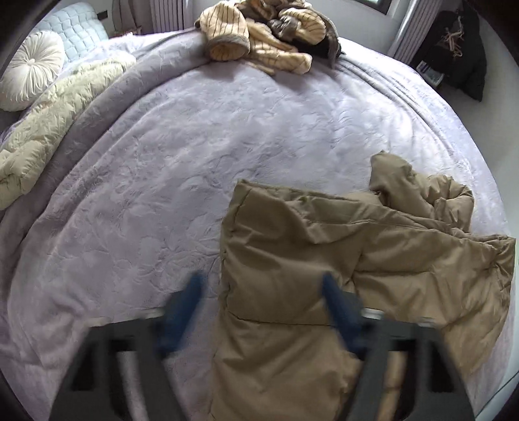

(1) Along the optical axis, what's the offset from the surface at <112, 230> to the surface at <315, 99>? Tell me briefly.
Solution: Around 13.4 centimetres deeper.
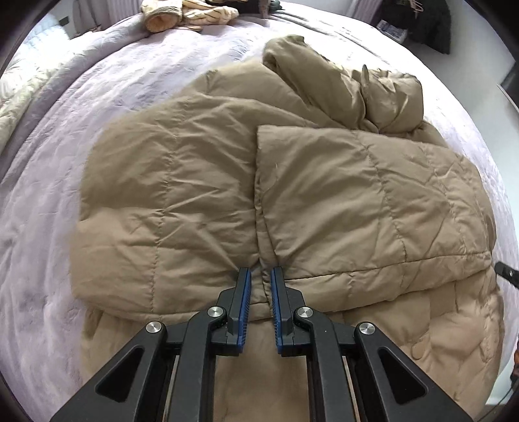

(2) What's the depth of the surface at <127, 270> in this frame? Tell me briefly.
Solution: Looks like 9.6 centimetres.
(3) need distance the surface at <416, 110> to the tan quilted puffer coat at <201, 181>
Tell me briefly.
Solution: Around 26.9 centimetres, point to point.
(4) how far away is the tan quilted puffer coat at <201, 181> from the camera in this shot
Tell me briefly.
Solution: It's 12.3 centimetres away.
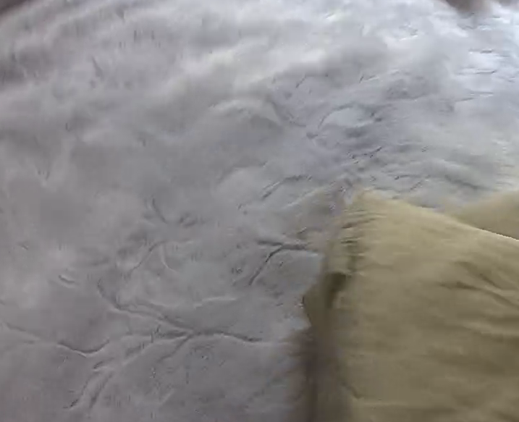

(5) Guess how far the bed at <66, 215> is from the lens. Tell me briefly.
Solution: About 21.5 centimetres.
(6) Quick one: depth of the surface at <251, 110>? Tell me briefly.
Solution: 26.5 centimetres from the camera.
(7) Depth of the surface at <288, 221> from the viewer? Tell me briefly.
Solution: Maybe 21.8 centimetres.
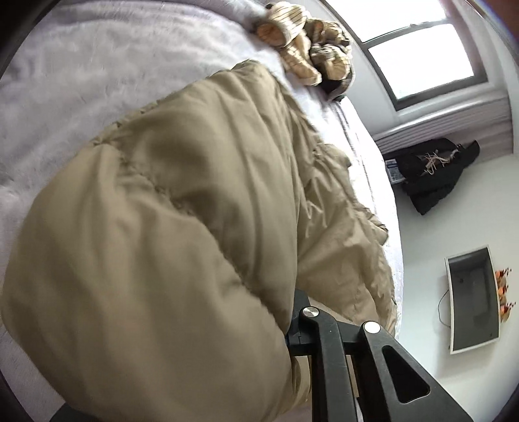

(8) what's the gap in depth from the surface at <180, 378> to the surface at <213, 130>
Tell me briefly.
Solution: The surface at <213, 130> is farther by 3.6 centimetres.
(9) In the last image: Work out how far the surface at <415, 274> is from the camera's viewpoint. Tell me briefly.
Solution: Close to 123.6 centimetres.
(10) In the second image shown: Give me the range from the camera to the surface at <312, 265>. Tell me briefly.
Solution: The depth is 11.2 centimetres.
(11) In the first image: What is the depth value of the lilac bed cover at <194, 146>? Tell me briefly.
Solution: About 27.2 centimetres from the camera.
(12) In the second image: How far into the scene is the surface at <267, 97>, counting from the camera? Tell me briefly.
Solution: 14.9 centimetres.
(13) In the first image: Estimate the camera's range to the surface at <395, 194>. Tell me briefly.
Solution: 19.7 centimetres from the camera.
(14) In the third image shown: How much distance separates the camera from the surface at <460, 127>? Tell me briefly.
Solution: Somewhere near 27.7 centimetres.
